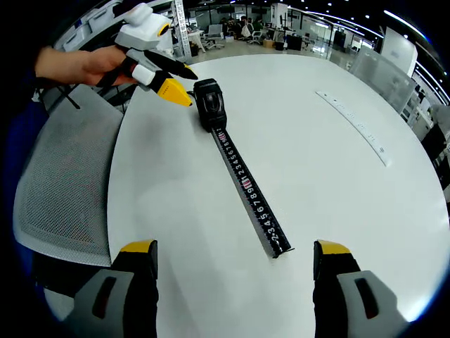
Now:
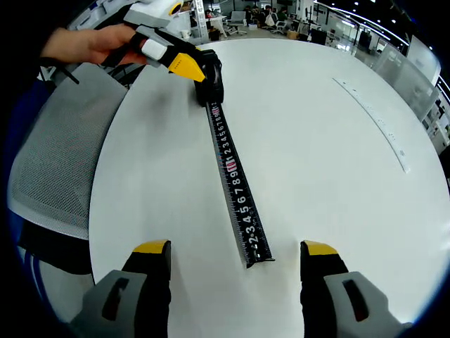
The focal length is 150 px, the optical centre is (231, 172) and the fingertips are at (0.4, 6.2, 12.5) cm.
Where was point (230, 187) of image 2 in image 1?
[249, 201]
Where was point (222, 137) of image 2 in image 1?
[234, 160]
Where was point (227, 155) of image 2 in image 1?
[241, 175]
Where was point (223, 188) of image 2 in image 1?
[243, 202]
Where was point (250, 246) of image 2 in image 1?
[274, 242]
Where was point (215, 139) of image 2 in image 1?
[228, 163]
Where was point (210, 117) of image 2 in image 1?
[218, 142]
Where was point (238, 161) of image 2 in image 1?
[252, 179]
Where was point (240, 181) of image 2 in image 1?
[257, 195]
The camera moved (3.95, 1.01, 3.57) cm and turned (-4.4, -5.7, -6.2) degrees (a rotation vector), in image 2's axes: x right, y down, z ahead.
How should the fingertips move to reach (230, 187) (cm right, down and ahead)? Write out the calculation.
Same point in image 1: (249, 201)
Lens distortion: small
Without the rotation = (249, 201) rotated by (4.4, 5.7, 6.2) degrees = (261, 192)
Parallax in x = 261 − 230 = 31 px
Pixels from centre = 261 − 231 = 30 px
Depth = (focal length × move right − pixels from centre × move ahead) ÷ parallax = (150 × 3.95 − 30 × 3.57) ÷ 31 = (592.5 − 107.1) ÷ 31 = 485.4 ÷ 31 = 15.7 cm
Right of the camera = (x − centre x) × depth ÷ focal length = (230 − 231) × 15.7 ÷ 150 = -0.1 cm
Down from the camera = (y − centre y) × depth ÷ focal length = (187 − 172) × 15.7 ÷ 150 = 1.6 cm
From the fingertips = (right, down, depth) − fingertips = (-0.1, 1.6, 15.7) − (0.4, 6.2, 12.5) = (-0.5, -4.6, 3.2) cm
If I closed now, would that point be between the fingertips? no
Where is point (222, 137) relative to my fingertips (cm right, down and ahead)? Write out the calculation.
Same point in image 1: (234, 160)
Lens distortion: small
Without the rotation = (234, 160) rotated by (4.4, 5.7, 6.2) degrees = (251, 149)
Parallax in x = 251 − 222 = 29 px
Pixels from centre = 251 − 231 = 20 px
Depth = (focal length × move right − pixels from centre × move ahead) ÷ parallax = (150 × 3.95 − 20 × 3.57) ÷ 29 = (592.5 − 71.4) ÷ 29 = 521.1 ÷ 29 = 18.0 cm
Right of the camera = (x − centre x) × depth ÷ focal length = (222 − 231) × 18.0 ÷ 150 = -1.1 cm
Down from the camera = (y − centre y) × depth ÷ focal length = (137 − 172) × 18.0 ÷ 150 = -4.2 cm
From the fingertips = (right, down, depth) − fingertips = (-1.1, -4.2, 18.0) − (0.4, 6.2, 12.5) = (-1.5, -10.4, 5.5) cm
If I closed now, would that point be between the fingertips? no
